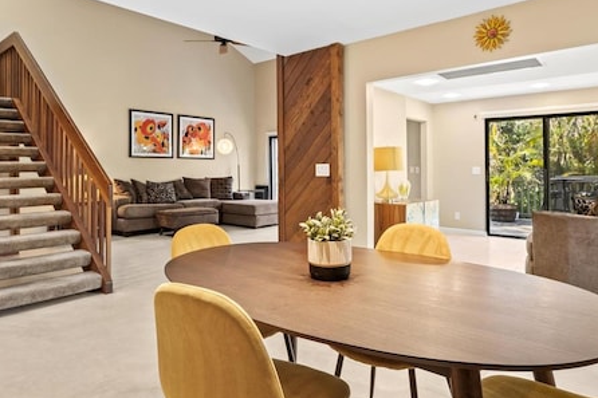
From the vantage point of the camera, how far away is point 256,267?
1.79 meters

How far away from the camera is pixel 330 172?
4.12m

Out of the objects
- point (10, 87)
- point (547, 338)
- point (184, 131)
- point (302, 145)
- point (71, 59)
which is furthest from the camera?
point (184, 131)

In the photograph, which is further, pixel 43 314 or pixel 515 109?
pixel 515 109

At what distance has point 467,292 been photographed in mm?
1399

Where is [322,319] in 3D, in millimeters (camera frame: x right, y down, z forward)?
(66, 333, 1205)

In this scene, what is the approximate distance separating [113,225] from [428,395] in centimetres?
614

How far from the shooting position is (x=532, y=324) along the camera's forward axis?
43.5 inches

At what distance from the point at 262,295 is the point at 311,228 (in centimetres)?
33

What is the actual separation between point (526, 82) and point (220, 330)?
585 centimetres

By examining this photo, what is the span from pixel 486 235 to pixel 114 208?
19.9ft

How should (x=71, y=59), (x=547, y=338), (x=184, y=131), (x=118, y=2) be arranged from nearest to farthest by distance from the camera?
1. (x=547, y=338)
2. (x=118, y=2)
3. (x=71, y=59)
4. (x=184, y=131)

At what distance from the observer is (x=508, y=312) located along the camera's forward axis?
3.93 ft

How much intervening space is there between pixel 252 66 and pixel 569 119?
687 centimetres

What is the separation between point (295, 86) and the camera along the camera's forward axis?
171 inches

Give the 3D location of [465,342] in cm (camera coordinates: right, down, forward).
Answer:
(40, 34, 102)

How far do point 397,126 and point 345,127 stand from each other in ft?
7.83

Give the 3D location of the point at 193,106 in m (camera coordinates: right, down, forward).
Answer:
(-2.22, -1.97, 8.97)

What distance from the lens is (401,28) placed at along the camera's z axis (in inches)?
140

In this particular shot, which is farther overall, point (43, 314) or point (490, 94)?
point (490, 94)

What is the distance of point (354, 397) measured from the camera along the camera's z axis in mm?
2076

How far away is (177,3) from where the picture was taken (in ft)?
10.2

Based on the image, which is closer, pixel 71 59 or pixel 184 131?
pixel 71 59
